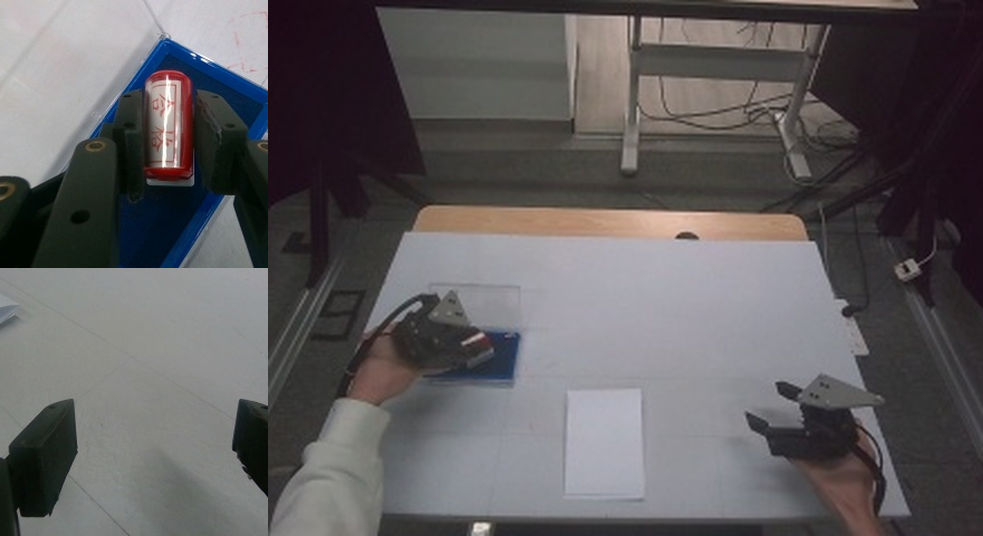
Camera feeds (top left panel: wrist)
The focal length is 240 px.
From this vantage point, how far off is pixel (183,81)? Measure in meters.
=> Estimated at 0.107 m.
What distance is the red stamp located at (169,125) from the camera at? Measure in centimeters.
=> It's 10.2 cm away.
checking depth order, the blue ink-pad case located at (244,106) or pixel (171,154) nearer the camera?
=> Pixel (171,154), I think.
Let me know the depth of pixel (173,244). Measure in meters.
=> Roughly 0.126 m from the viewpoint.
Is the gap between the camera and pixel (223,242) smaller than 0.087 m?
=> nope
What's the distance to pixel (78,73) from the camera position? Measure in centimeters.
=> The camera is 18.1 cm from pixel (78,73).
